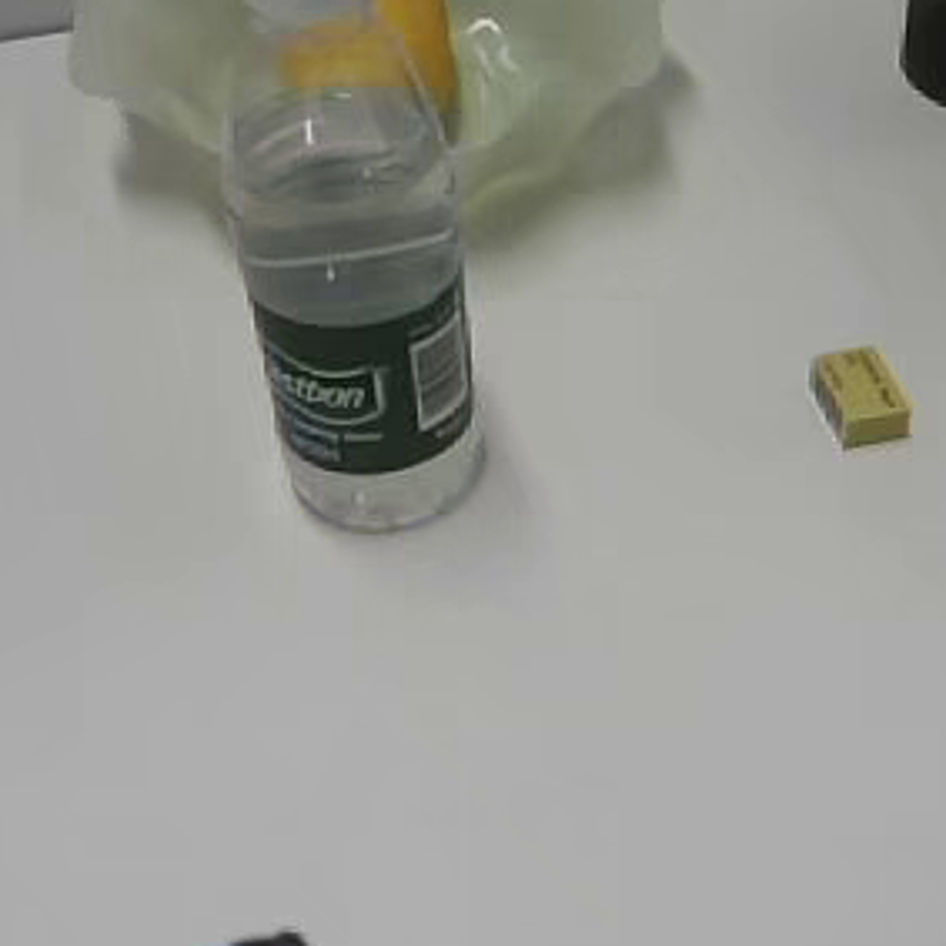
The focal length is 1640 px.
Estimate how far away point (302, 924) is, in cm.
39.2
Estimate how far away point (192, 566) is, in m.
0.47
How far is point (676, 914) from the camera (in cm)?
39.3
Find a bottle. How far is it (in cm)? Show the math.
Pixel: (339, 175)
Endpoints: (235, 230), (454, 180)
Span in pixels = √((454 − 235)² + (230 − 180)²) = 225 px
Actual span ≈ 5.6 cm
Depth = focal length × actual span / span in pixels = 1640 × 5.6 / 225 = 40.8 cm
